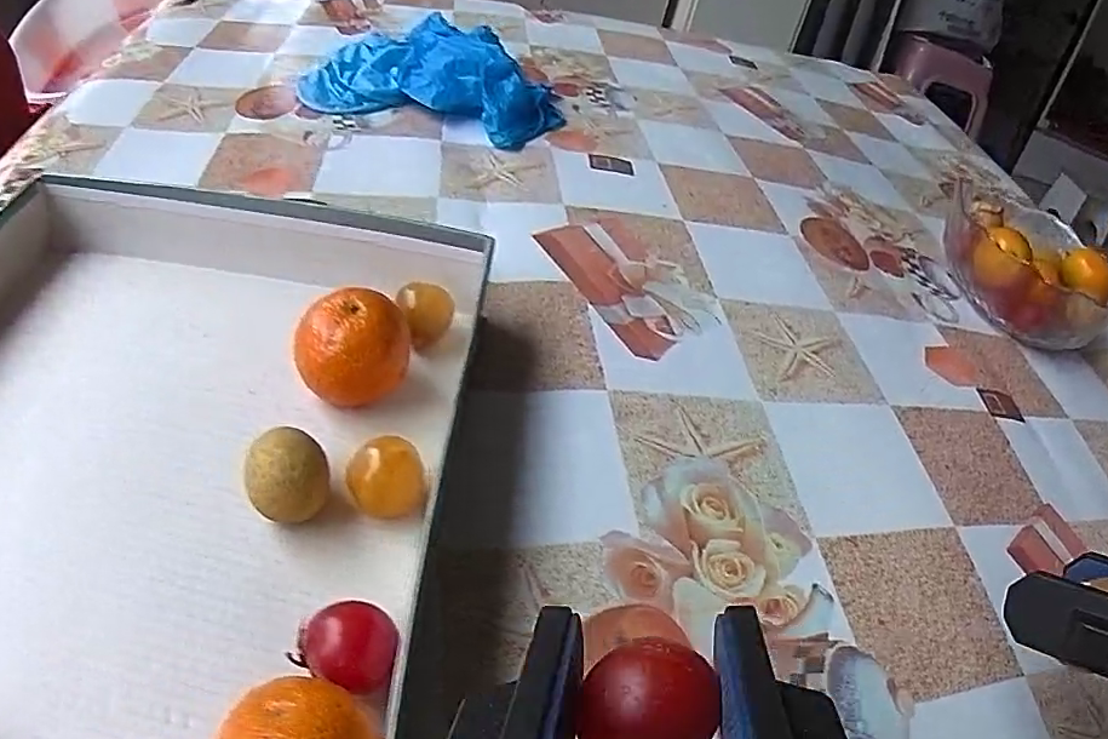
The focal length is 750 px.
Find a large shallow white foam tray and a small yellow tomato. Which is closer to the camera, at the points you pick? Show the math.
Large shallow white foam tray: at (19, 536), depth ≈ 16.0 cm
Small yellow tomato: at (383, 475), depth ≈ 20.0 cm
Depths: 16.0 < 20.0
Closer to the camera: large shallow white foam tray
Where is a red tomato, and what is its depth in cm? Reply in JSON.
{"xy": [652, 699], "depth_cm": 10.9}
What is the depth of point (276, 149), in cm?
33.9
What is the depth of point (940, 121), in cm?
66.2
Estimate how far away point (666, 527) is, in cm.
23.9
